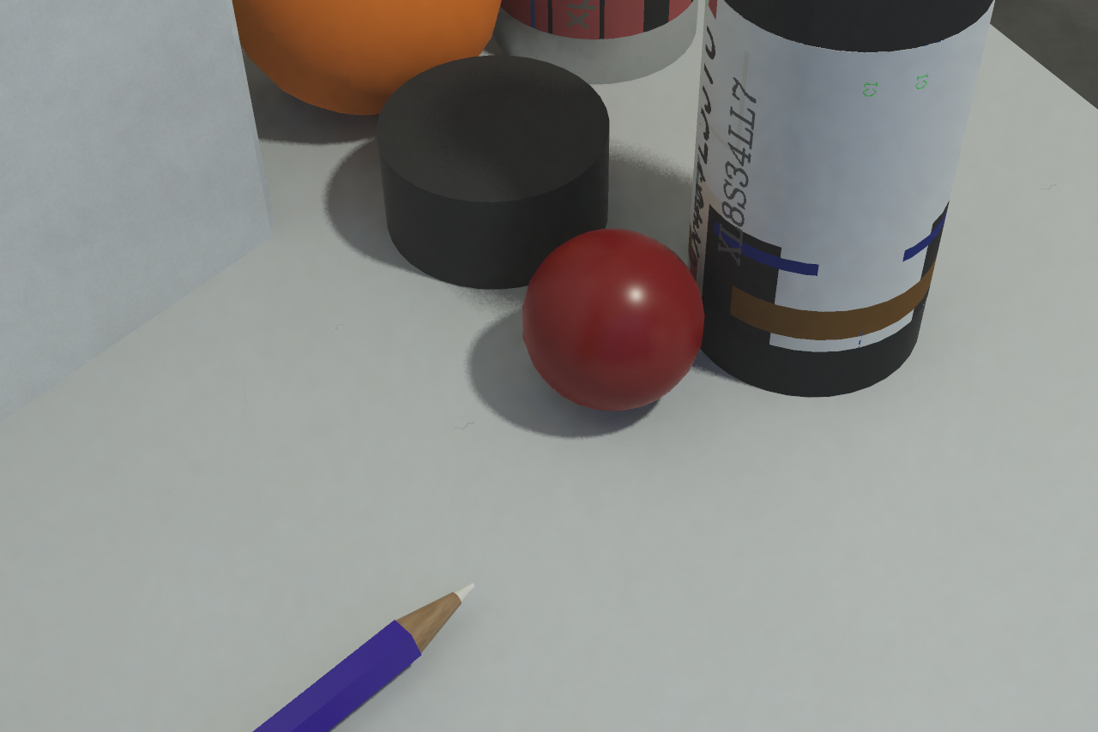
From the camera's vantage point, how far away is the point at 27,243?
0.333 m

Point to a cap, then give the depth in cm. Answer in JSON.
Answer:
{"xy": [492, 167], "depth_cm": 36.6}

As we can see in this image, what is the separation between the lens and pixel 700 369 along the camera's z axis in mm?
360

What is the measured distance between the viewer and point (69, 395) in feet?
1.173

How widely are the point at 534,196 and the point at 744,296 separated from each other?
5.5cm

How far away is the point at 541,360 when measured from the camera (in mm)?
335

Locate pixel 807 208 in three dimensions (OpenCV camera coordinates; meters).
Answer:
(0.052, -0.031, 0.314)

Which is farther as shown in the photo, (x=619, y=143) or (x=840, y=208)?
(x=619, y=143)

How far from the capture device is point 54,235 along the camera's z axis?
0.337 metres

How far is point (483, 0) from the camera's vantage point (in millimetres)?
396

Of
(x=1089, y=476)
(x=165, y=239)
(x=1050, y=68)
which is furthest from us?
(x=1050, y=68)

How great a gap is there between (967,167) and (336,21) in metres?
0.165

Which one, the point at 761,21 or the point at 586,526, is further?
the point at 586,526

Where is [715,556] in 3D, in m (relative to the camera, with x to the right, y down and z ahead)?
(0.034, 0.039, 0.325)

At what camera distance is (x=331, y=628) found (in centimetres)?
31.4

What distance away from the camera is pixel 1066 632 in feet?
1.020

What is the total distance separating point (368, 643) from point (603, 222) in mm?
134

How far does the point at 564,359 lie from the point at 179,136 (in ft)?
0.333
